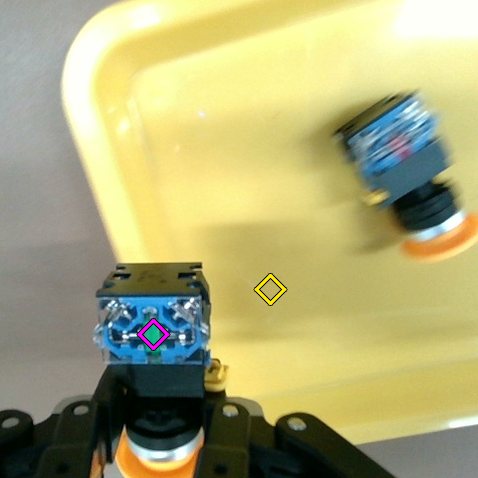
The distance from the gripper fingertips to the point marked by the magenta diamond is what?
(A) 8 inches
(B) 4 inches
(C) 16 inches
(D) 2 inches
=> (D) 2 inches
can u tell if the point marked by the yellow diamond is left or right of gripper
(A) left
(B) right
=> (B) right
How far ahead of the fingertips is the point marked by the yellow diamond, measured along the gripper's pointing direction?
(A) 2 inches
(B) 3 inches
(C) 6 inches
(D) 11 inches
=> (B) 3 inches
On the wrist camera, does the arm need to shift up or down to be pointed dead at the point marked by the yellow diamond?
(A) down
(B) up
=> (B) up
